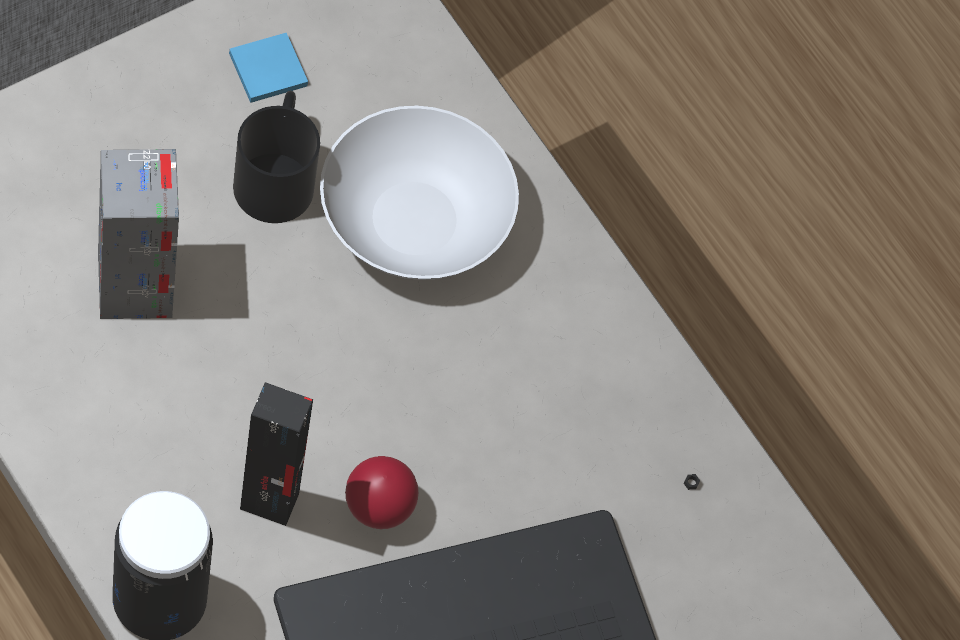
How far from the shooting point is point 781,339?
4.21 meters

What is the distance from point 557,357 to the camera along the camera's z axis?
328.7 cm

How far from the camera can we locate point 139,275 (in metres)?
3.18

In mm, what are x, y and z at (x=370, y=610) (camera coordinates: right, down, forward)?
(-99, 261, 3131)

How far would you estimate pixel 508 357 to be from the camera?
3.28 meters

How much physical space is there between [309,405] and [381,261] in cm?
31.4

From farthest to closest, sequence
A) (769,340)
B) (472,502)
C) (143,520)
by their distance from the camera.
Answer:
(769,340), (472,502), (143,520)

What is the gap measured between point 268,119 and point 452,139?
18.3cm

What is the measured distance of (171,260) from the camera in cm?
316.2

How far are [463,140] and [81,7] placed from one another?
0.44m

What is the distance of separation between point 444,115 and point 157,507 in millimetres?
545

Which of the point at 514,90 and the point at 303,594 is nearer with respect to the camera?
the point at 303,594

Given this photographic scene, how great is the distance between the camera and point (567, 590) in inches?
124.47

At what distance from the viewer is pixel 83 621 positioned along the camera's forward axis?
3.94 m

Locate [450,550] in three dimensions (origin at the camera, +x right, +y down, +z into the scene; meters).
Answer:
(-0.027, 0.210, 3.167)

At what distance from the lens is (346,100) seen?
11.136 feet

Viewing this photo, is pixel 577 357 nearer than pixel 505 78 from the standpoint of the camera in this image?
Yes
